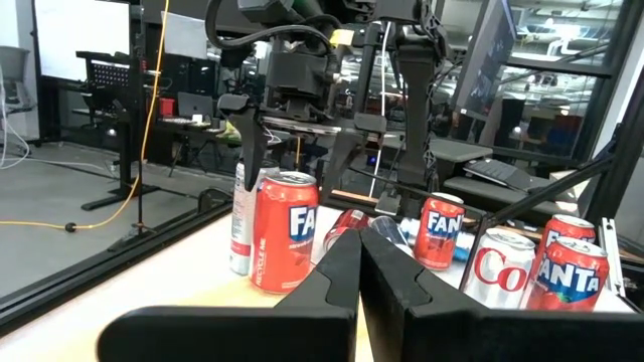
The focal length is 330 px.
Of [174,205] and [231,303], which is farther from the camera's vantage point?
[174,205]

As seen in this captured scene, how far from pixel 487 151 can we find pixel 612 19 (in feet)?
9.443

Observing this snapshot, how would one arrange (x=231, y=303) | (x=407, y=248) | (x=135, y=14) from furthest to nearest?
(x=135, y=14) → (x=407, y=248) → (x=231, y=303)

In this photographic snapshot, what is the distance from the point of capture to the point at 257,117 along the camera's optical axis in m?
0.353

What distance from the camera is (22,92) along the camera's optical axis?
353.3cm

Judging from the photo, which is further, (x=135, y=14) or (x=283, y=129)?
(x=135, y=14)

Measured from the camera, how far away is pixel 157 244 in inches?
18.32

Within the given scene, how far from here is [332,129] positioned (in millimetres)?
342

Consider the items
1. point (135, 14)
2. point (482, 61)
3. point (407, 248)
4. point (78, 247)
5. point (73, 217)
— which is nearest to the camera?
point (407, 248)

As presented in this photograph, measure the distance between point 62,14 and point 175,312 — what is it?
15.269ft

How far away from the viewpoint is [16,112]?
3.498m

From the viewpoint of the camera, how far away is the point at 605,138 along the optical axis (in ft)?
9.321

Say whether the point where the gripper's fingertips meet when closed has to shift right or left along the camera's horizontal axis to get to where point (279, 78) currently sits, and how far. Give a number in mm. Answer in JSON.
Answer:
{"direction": "left", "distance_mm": 55}

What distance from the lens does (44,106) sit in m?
3.672

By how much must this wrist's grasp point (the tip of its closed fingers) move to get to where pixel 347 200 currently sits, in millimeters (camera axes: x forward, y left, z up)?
(706, -46, -22)

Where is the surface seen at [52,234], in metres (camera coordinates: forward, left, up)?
(2.074, 1.753, -0.326)

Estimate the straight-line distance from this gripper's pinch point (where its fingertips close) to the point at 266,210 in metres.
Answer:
0.243

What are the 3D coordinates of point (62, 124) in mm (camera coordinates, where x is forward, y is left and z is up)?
(3696, 3008, 689)

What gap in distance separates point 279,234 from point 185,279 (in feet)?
0.549

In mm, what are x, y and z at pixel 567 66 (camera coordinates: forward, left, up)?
(3137, -2355, 1143)

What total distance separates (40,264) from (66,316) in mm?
1975

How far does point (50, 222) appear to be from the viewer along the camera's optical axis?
2.208 metres

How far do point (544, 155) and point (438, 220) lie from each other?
11.087 ft

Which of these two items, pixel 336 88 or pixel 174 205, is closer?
pixel 336 88

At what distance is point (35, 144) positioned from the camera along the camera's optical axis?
3.703 metres

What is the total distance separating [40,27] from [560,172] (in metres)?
5.588

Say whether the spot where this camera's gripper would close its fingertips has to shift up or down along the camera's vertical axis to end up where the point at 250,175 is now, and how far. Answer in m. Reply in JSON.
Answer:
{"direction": "up", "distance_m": 0.029}
